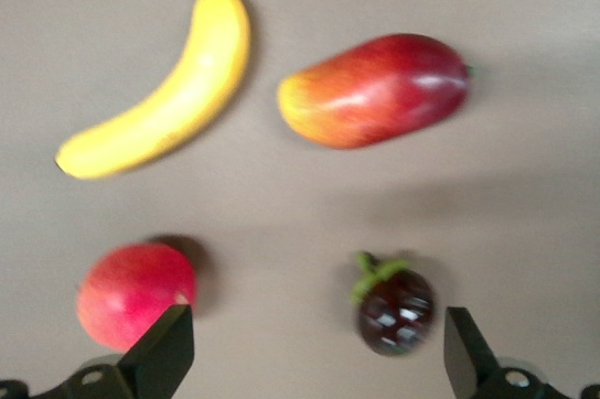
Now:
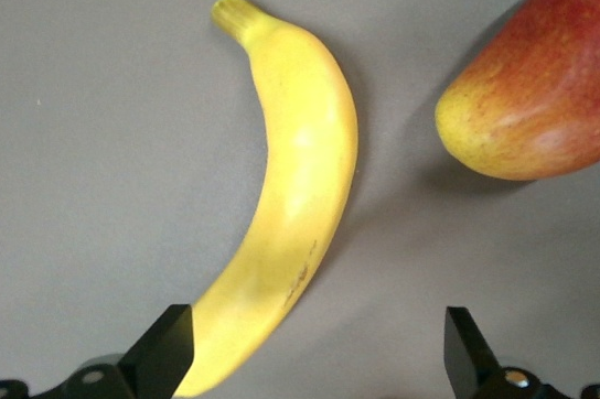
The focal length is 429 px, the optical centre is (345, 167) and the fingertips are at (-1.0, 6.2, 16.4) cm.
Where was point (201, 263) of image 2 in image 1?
[117, 104]
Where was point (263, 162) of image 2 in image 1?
[176, 61]
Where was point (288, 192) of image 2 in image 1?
[181, 86]
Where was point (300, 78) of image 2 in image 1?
[219, 25]
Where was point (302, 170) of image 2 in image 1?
[193, 77]
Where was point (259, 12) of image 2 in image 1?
out of view
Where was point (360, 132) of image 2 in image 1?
[246, 74]
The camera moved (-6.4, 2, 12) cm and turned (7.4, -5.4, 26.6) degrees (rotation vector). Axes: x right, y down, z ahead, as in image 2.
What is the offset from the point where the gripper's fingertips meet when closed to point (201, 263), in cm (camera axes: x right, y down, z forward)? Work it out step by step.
Match in image 1: (117, 104)
Lens distortion: small, but the point shifts too little to triangulate reliably
Depth ≈ 22.2 cm
Right of the camera = (x - centre x) · depth / focal length = (201 - 345) · 22.2 / 429 = -7.5 cm
Down from the camera = (y - centre y) · depth / focal length = (263 - 167) · 22.2 / 429 = 5.0 cm
Offset = (right, down, depth) - fingertips = (-7.5, 5.0, 22.2) - (-1.0, 6.2, 16.4) = (-6.5, -1.2, 5.8) cm
Between the fingers? no
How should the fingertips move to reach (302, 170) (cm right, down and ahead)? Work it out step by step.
Match in image 1: (193, 77)
Lens distortion: small
Without the rotation = (193, 77) rotated by (-7.4, 5.4, -26.6) degrees = (226, 199)
Parallax in x = 226 - 302 = -76 px
Pixels from centre = 226 - 345 = -119 px
Depth = (focal length · move right - pixels from centre · move ahead) / parallax = (429 · (-6.4) - (-119) · 12) / (-76) = (-2745.6 - (-1428)) / (-76) = -1317.6 / (-76) = 17.3 cm
Right of the camera = (x - centre x) · depth / focal length = (302 - 345) · 17.3 / 429 = -1.7 cm
Down from the camera = (y - centre y) · depth / focal length = (170 - 167) · 17.3 / 429 = 0.1 cm
Offset = (right, down, depth) - fingertips = (-1.7, 0.1, 17.3) - (-1.0, 6.2, 16.4) = (-0.7, -6.1, 0.9) cm
Between the fingers? no
